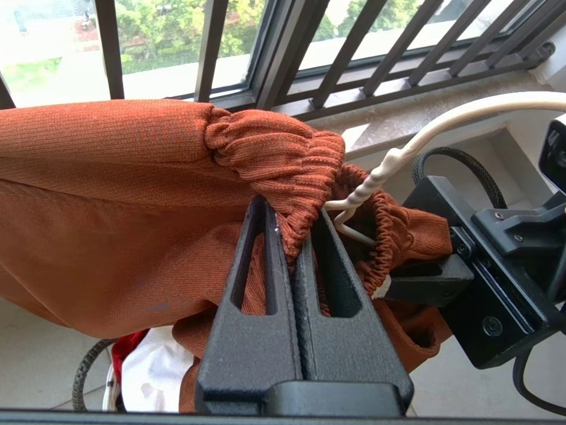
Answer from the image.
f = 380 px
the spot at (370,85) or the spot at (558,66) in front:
spot at (370,85)
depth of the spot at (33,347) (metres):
0.797
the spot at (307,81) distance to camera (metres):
0.760
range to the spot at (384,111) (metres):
0.930
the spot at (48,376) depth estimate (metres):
0.788
